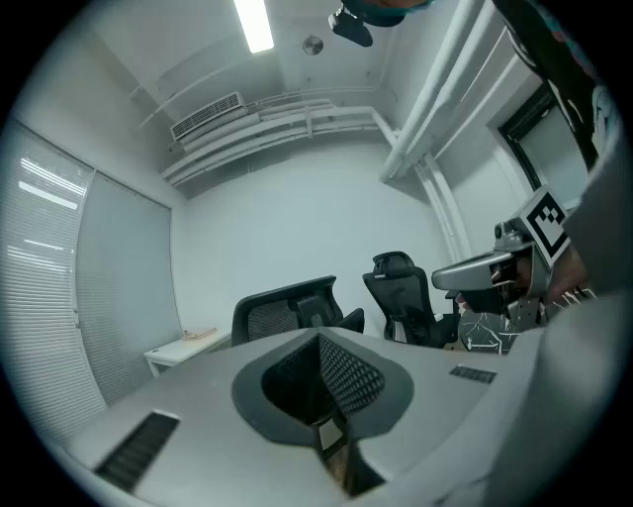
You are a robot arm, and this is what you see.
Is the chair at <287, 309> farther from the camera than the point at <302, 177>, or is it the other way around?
point at <302, 177>

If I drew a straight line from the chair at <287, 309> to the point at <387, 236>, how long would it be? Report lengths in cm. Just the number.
156.1

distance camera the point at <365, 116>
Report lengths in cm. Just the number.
150.5

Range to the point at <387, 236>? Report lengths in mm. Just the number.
1590

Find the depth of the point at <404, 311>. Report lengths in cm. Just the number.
87.6

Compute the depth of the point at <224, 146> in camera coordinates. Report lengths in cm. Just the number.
142.5

